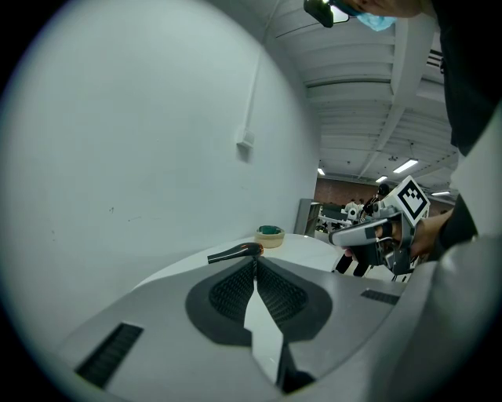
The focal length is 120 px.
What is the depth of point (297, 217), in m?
1.50
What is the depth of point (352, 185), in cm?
446.7
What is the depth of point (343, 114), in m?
1.44
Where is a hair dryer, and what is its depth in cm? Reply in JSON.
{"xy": [234, 253], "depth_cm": 44.6}
